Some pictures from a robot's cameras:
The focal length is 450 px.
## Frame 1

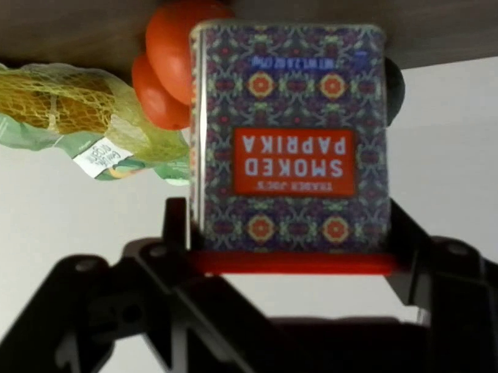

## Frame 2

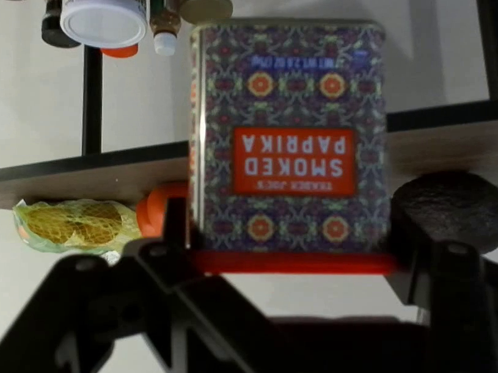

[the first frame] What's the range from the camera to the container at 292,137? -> Roughly 14.0 centimeters.
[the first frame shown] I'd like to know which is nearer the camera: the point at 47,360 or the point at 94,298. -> The point at 47,360.
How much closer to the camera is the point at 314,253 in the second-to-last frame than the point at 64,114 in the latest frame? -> 73.6 centimeters.
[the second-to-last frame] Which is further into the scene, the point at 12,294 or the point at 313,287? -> The point at 12,294.
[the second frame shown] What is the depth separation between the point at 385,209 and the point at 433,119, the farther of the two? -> Roughly 10.8 centimeters.
